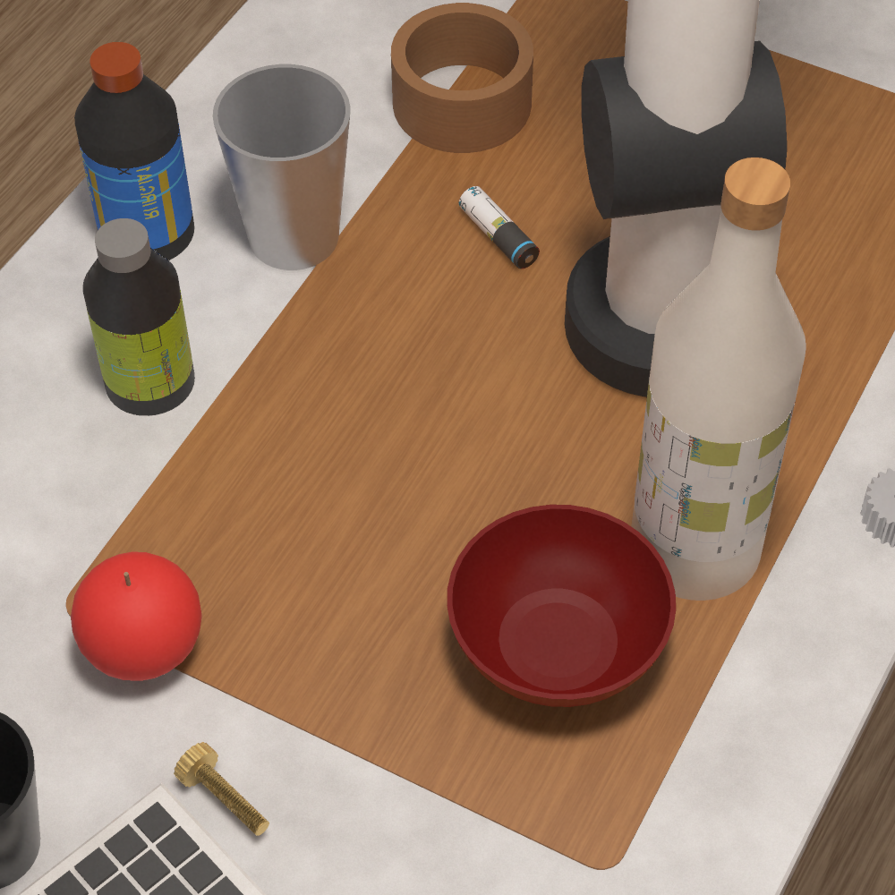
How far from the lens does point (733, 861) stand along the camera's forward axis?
3.431 ft

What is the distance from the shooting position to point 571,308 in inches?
48.23

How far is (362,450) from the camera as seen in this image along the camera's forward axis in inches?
47.34

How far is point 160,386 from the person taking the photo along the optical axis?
120.1 cm

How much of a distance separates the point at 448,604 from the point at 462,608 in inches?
0.80

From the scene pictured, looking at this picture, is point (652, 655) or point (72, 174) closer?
point (652, 655)

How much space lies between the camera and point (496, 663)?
1.102m

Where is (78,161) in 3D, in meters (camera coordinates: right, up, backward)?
(-0.489, 0.378, -2.654)

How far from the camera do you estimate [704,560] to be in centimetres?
110.5

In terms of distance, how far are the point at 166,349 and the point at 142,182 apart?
0.120m

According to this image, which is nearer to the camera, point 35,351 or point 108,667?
point 108,667

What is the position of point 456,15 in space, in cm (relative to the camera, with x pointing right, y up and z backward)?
(0.6, 29.4, -136.3)

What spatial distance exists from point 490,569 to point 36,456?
28.9 cm

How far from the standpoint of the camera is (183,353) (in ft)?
3.940

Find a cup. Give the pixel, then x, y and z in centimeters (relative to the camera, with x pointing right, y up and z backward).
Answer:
[289, 188], at (-9.6, 15.7, -121.4)

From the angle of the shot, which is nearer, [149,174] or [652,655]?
[652,655]

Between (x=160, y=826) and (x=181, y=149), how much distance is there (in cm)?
43.5

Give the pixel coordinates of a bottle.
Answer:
(134, 150)

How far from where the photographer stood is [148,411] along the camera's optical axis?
1.217 metres
